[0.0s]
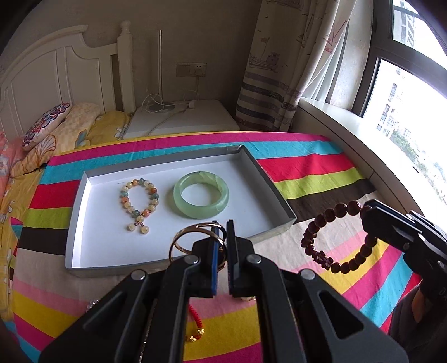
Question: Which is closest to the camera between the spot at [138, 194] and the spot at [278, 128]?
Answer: spot at [138, 194]

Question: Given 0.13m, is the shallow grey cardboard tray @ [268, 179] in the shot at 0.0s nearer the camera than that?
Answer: no

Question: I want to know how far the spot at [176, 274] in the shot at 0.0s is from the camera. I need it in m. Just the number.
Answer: 0.064

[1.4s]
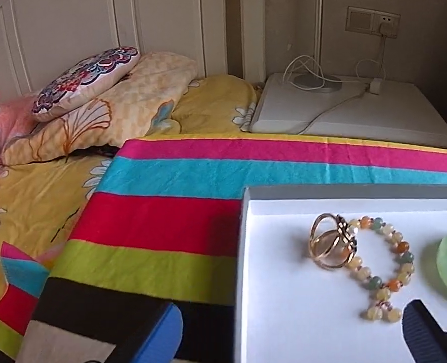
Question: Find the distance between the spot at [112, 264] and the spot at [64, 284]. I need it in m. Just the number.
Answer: 0.051

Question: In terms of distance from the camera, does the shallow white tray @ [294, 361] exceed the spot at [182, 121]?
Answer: no

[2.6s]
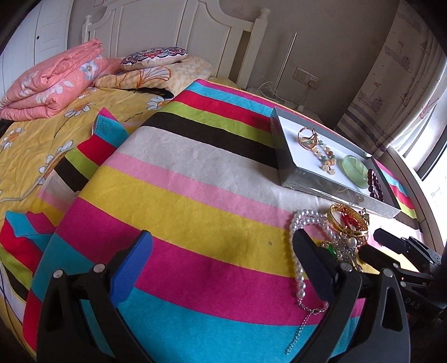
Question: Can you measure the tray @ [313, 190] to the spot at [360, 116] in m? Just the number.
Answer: 0.856

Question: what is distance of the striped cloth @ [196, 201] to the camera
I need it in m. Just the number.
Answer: 0.153

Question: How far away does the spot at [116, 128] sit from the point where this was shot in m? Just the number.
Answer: 0.356

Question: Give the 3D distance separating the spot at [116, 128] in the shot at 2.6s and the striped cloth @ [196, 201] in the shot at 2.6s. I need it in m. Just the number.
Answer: 0.351

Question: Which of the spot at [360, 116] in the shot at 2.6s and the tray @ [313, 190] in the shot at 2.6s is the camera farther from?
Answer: spot at [360, 116] in the shot at 2.6s

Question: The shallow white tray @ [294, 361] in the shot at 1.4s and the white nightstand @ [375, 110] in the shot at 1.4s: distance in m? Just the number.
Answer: 0.742

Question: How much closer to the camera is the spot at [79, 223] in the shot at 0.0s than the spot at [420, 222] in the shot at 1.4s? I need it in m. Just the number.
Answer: 0.059

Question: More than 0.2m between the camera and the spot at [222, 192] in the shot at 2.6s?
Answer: no

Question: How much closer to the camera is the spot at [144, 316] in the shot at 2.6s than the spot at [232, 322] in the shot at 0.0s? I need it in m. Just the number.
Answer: 0.055

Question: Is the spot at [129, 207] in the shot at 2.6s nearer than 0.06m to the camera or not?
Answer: no

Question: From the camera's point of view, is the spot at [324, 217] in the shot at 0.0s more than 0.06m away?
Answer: yes

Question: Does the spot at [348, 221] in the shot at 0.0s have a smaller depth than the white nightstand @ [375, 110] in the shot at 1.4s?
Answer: yes

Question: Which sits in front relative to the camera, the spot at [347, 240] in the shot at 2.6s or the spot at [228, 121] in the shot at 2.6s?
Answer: spot at [347, 240] in the shot at 2.6s

